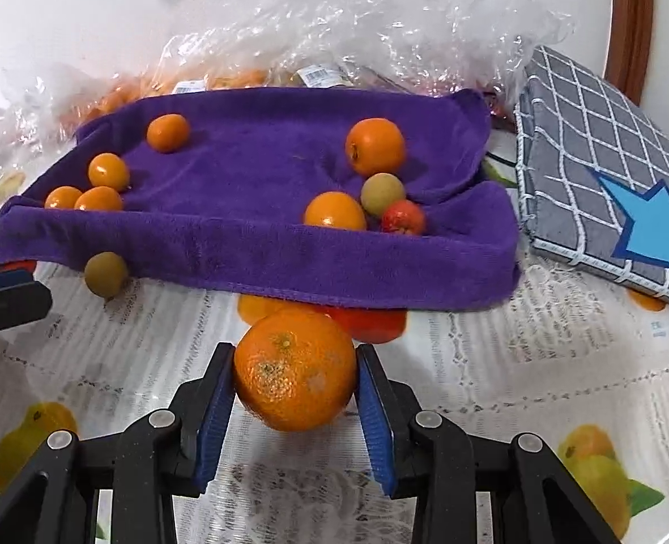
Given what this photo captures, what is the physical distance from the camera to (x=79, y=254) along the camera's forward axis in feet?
0.577

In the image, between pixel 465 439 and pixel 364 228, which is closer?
pixel 465 439

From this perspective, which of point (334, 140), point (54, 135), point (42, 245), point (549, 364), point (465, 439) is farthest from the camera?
point (54, 135)

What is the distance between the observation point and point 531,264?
0.187 metres

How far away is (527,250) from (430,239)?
9.5cm

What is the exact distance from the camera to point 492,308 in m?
0.167

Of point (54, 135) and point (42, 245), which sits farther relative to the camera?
point (54, 135)

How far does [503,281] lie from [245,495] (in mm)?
145

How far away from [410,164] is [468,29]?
0.549 ft

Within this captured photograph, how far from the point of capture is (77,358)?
5.50 inches

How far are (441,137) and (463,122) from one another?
0.025 metres

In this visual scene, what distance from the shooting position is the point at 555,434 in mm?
119

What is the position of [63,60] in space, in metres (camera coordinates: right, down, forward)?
(-0.447, -0.362, 0.372)

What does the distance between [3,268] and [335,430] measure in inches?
10.60

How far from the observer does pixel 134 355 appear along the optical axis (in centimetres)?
14.5

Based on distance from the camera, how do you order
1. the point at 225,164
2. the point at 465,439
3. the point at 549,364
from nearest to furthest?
1. the point at 465,439
2. the point at 549,364
3. the point at 225,164

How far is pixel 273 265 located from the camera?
15.9 cm

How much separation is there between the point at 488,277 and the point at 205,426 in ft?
0.431

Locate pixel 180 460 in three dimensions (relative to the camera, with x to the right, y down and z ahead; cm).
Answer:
(-3.3, 4.3, 6.5)

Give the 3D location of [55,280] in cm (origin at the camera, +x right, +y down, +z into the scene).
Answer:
(-18.3, 0.7, 17.6)

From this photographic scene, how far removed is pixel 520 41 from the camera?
0.784 ft

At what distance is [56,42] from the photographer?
34.6 centimetres

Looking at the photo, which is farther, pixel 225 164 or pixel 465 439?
pixel 225 164
